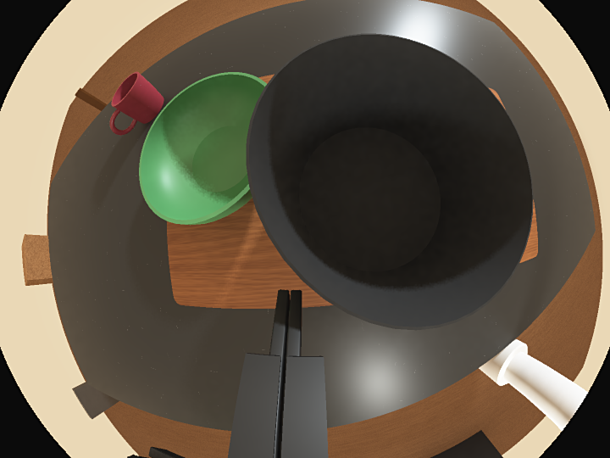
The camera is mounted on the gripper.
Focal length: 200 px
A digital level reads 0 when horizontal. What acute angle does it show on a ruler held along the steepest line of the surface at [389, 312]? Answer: approx. 87°
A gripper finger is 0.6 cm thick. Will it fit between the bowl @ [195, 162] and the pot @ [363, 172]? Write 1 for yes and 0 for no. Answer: 1
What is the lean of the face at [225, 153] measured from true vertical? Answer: approx. 90°
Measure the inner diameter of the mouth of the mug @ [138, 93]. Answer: approx. 6.8 cm
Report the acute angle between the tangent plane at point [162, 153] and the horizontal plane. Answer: approx. 62°
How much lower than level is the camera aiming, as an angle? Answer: approx. 84°
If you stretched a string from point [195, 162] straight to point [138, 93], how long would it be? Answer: approx. 18.8 cm
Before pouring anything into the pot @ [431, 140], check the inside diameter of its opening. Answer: approx. 19.9 cm
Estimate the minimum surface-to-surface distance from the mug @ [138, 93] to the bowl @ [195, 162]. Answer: approx. 11.1 cm
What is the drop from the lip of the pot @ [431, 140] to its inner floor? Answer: approx. 13.6 cm
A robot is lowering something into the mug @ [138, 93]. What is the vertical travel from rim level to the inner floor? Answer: approx. 7.7 cm
